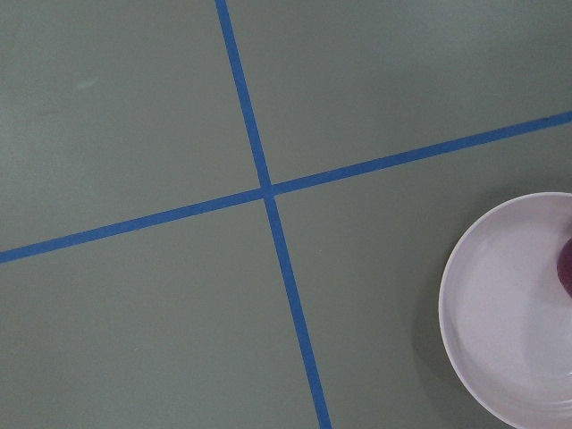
(1) Checking: how far is the surface at x=156, y=368 from my camera right now? Answer in a sentence.
Solution: Relative to the camera, the surface at x=156, y=368 sits at a depth of 14.6in.
(2) does the camera sit more than 19in from the surface at x=180, y=393
Solution: nope
(3) Now find how far the surface at x=156, y=368 is from the surface at x=523, y=368. Answer in a sentence.
Solution: A string stretched from the surface at x=523, y=368 to the surface at x=156, y=368 would measure 12.6in.
(4) Range to the surface at x=195, y=156? Answer in a sentence.
Solution: The scene depth at the surface at x=195, y=156 is 15.3in.
